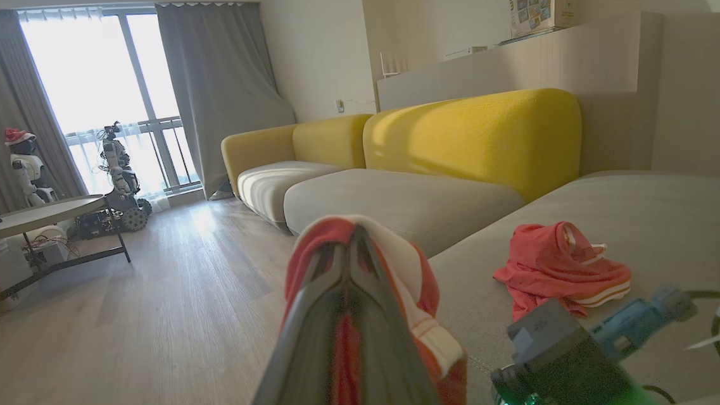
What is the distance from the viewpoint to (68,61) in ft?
8.92

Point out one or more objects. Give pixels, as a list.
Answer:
- window (77, 71)
- round low table (26, 215)

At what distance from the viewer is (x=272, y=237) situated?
1984mm

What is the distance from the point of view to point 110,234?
2620 mm

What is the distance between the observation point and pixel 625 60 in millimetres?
999

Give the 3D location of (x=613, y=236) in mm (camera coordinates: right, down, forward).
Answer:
(512, 69, 623)

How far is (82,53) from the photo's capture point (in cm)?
278.6

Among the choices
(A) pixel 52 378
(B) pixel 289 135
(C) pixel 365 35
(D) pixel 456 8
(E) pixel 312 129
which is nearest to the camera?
(A) pixel 52 378

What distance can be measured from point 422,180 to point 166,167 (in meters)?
3.17

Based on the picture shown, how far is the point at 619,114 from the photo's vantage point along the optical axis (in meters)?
1.05

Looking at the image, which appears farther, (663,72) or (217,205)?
(217,205)

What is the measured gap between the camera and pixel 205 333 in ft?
3.75

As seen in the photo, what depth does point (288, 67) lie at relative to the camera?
3318 mm

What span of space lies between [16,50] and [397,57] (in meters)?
3.23

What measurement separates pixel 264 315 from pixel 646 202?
1.25 meters

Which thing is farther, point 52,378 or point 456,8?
point 456,8

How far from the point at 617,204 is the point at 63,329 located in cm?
212.2

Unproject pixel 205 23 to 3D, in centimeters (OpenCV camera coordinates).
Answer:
(-165.5, -191.6, 318.9)
